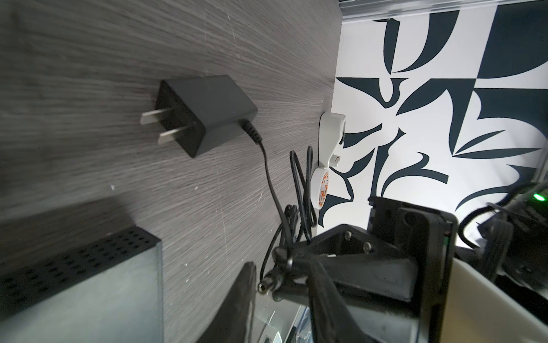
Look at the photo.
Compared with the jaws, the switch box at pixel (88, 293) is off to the left.
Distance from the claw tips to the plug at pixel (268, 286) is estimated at 12 millimetres.
